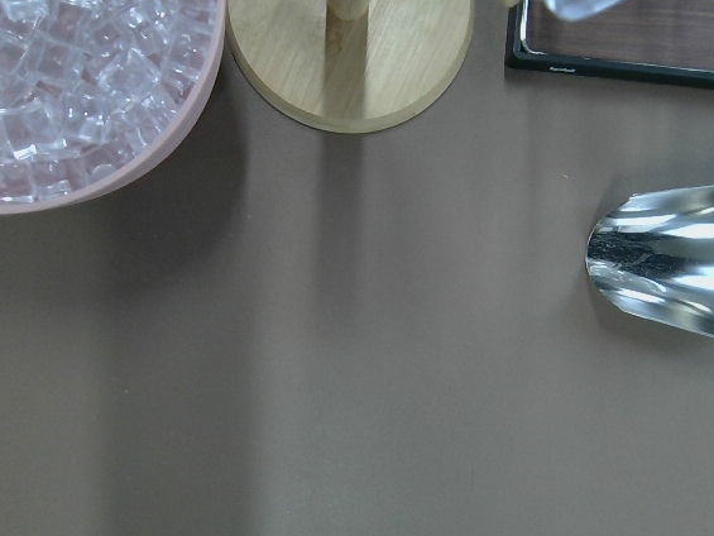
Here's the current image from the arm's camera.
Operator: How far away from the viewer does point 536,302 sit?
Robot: Approximately 36.4 cm
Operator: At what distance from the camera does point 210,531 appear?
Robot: Approximately 35.5 cm
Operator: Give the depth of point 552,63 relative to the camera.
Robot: Approximately 35.6 cm
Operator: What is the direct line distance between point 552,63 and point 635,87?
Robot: Approximately 5.9 cm
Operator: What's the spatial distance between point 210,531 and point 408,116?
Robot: Approximately 28.0 cm
